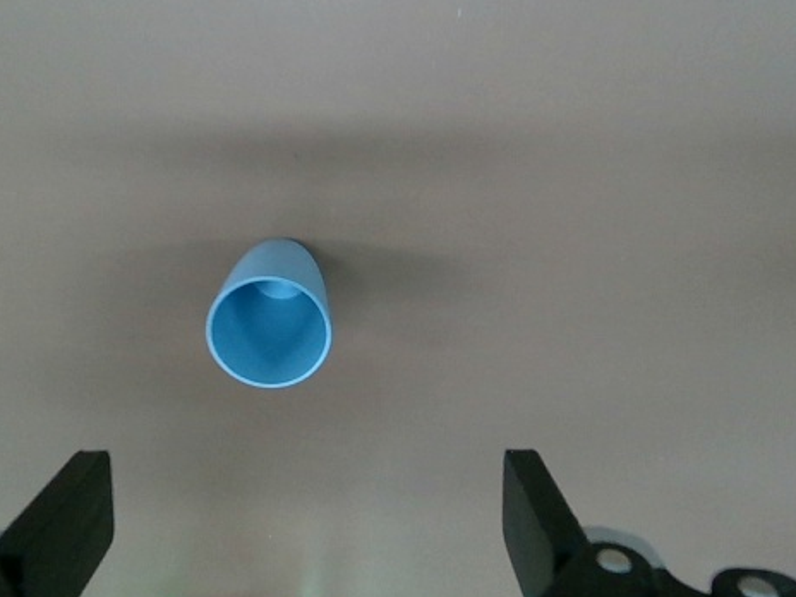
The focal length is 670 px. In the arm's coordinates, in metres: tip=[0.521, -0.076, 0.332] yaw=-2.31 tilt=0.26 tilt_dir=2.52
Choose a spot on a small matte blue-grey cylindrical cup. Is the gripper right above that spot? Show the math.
Small matte blue-grey cylindrical cup: pixel (268, 325)
Where the gripper would land: (322, 142)
Error right in the image ~ -0.044 m
Error up in the image ~ -0.130 m
Image right, in the arm's axes = (cos(yaw), sin(yaw)) = (cos(-2.31), sin(-2.31)) = (-0.674, -0.739)
Image up, in the arm's axes = (-sin(yaw), cos(yaw)) = (0.739, -0.674)
Move = error right * image right + error up * image up = -0.044 * (-0.674, -0.739) + (-0.130) * (0.739, -0.674) = (-0.066, 0.120) m
Target = tip + move = (0.521, -0.076) + (-0.066, 0.120) = (0.455, 0.044) m
Length of the move = sqrt((-0.066)**2 + 0.120**2) = 0.137 m
Lined up (within 0.02 m)? 0.137 >= 0.02, so no
